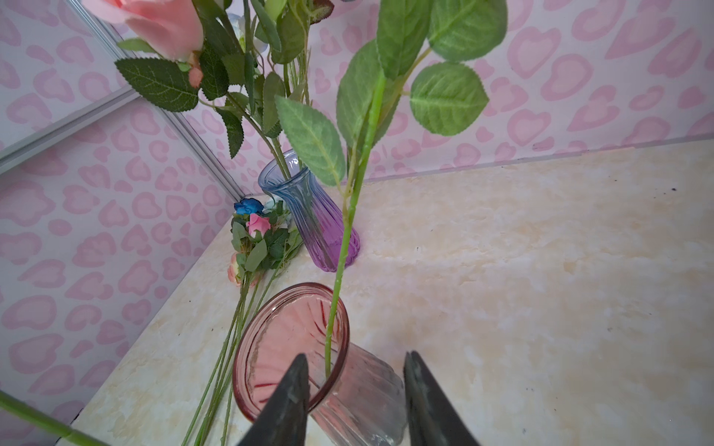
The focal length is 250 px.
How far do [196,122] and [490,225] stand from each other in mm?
850

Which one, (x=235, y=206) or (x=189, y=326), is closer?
(x=189, y=326)

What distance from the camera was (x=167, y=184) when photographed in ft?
2.462

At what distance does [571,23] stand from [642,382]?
0.468 m

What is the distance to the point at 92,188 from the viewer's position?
0.606m

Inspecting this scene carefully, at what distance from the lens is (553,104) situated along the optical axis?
46.7 centimetres

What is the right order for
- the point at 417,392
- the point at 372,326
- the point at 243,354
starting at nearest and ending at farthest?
the point at 417,392 < the point at 243,354 < the point at 372,326

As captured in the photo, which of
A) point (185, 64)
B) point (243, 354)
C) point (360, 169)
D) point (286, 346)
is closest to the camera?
point (360, 169)

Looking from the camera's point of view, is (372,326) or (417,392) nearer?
(417,392)

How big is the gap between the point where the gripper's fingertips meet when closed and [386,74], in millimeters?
122

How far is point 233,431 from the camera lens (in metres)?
0.377

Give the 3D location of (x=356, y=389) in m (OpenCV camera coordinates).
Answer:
(0.002, 0.143, 0.230)

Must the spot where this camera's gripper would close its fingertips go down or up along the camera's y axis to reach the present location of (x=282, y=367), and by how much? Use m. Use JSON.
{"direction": "down", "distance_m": 0.068}

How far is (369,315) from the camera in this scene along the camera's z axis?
421 millimetres

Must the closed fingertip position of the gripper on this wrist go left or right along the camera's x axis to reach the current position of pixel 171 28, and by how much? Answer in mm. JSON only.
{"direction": "left", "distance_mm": 113}

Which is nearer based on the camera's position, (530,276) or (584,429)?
(584,429)

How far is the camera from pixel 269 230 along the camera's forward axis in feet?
1.963

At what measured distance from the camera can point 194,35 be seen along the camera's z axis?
16.7 cm

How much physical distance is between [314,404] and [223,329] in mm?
449

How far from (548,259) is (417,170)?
35.5 cm

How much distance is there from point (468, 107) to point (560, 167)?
48.2 cm

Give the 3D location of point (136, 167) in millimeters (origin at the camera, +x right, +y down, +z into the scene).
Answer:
(-599, -145, 683)

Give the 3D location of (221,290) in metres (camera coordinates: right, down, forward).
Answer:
(-0.324, 0.152, 0.606)

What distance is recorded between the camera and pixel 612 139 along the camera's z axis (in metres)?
0.477

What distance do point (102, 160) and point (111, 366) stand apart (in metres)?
0.485

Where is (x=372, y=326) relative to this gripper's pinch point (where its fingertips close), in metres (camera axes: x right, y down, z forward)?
(0.029, 0.105, 0.313)

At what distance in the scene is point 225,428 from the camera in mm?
381
